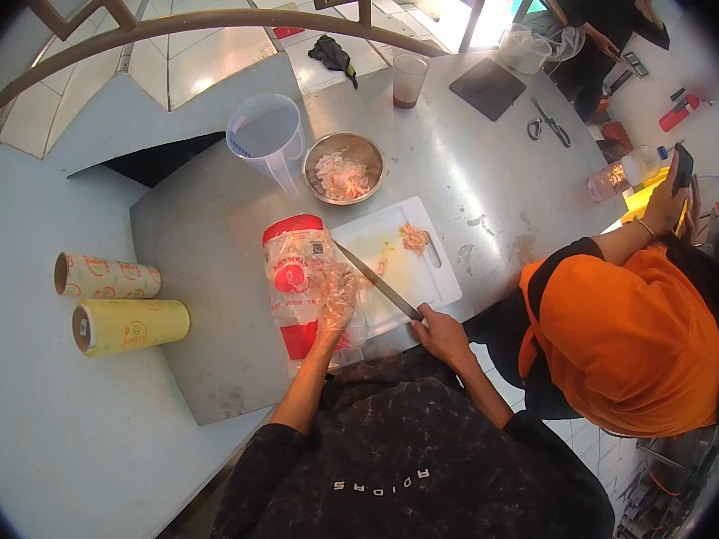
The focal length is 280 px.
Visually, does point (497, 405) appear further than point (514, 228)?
No

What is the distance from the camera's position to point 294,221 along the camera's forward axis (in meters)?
0.587

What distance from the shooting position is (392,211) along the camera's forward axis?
60.2 cm

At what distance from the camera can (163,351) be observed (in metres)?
0.590

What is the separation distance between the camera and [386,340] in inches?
22.74

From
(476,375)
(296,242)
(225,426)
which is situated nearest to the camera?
(476,375)

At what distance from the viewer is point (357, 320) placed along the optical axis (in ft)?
1.580

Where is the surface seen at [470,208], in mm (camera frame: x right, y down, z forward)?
(262, -143, 601)

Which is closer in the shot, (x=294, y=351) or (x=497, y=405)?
(x=497, y=405)

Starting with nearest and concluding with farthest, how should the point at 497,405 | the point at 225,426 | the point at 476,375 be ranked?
the point at 497,405 → the point at 476,375 → the point at 225,426

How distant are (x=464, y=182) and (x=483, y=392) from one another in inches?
18.53

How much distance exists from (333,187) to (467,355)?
1.432 feet

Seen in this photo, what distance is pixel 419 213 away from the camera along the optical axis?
597mm

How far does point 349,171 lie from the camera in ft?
1.889

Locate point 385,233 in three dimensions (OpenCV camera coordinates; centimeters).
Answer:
(5.5, -7.8, 59.3)

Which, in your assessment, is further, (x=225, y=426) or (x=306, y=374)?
(x=225, y=426)

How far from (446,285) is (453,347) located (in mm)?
165

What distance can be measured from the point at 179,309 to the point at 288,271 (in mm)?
312

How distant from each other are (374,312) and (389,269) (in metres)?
0.096

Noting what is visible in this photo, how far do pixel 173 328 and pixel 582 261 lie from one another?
77.4cm

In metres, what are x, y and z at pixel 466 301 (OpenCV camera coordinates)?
(0.241, 0.071, 0.583)

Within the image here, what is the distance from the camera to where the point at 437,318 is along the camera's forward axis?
19.18 inches

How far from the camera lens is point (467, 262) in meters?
0.591
